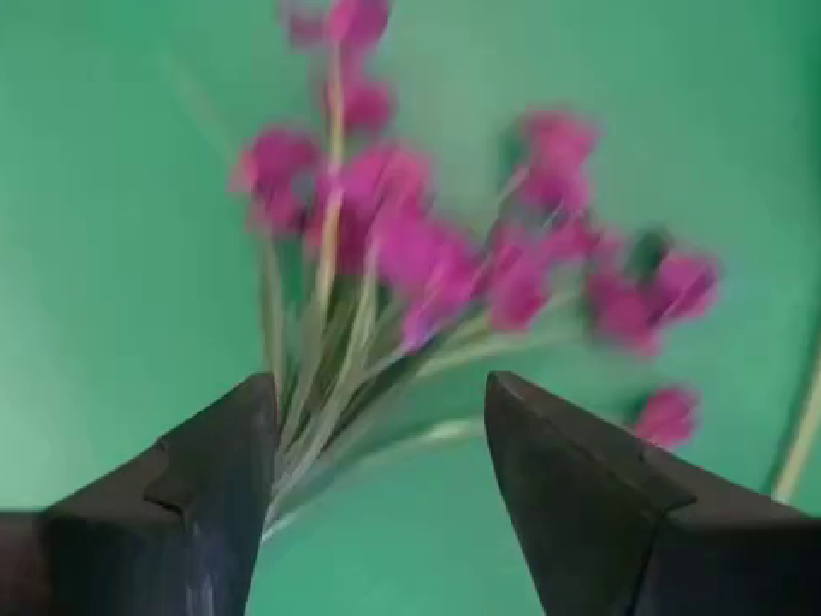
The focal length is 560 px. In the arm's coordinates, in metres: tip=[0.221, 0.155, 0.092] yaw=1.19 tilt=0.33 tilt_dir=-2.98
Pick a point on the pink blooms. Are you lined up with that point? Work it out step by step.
Pink blooms: at (437, 240)
Spot straight below the gripper: (404, 335)
Gap right in the picture ≈ 0.010 m
Gap up in the picture ≈ 0.034 m
Picture right, in the arm's axes = (cos(yaw), sin(yaw)) = (cos(1.19), sin(1.19)) = (0.372, 0.928)
Picture up, in the arm's axes = (-sin(yaw), cos(yaw)) = (-0.928, 0.372)
Move = gap right × picture right + gap up × picture up = 0.010 × (0.372, 0.928) + 0.034 × (-0.928, 0.372) = (-0.028, 0.022) m
Target = tip + move = (0.221, 0.155) + (-0.028, 0.022) = (0.193, 0.177) m
Length of the move = √((-0.028)² + 0.022²) = 0.036 m
Lined up (within 0.02 m)? 0.036 ≥ 0.02, so no
